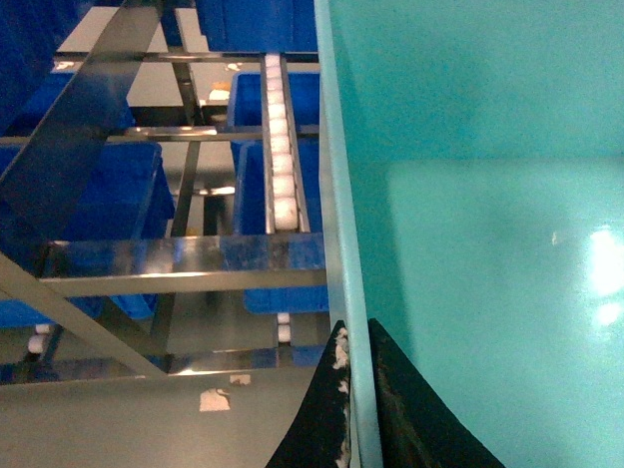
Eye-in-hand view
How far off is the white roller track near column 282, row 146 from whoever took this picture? 47.6 centimeters
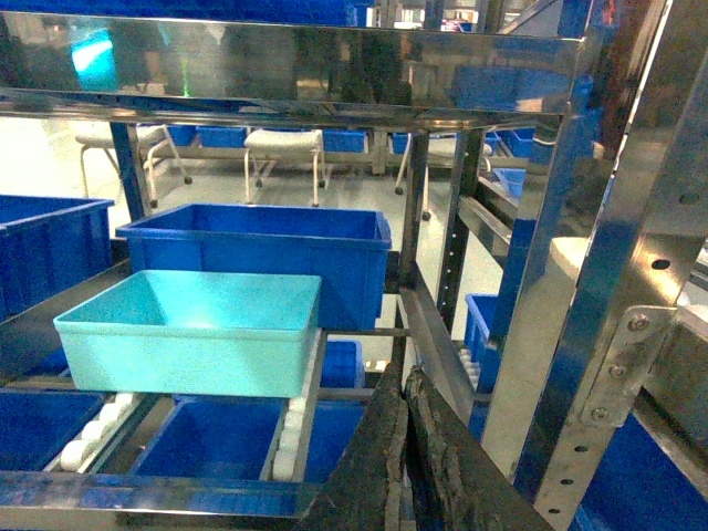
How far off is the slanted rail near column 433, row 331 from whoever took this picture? 76.0 centimeters
